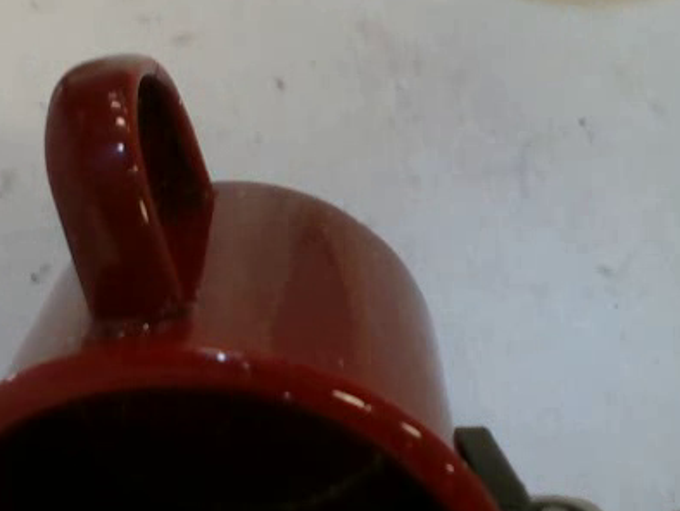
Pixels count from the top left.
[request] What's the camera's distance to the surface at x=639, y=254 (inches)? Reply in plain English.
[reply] Around 11.7 inches.
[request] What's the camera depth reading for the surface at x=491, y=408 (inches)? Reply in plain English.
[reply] That's 11.3 inches.
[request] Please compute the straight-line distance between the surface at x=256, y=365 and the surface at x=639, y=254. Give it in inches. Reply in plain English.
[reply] About 7.8 inches apart.
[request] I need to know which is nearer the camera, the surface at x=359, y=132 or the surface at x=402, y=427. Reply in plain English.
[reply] The surface at x=402, y=427 is closer to the camera.
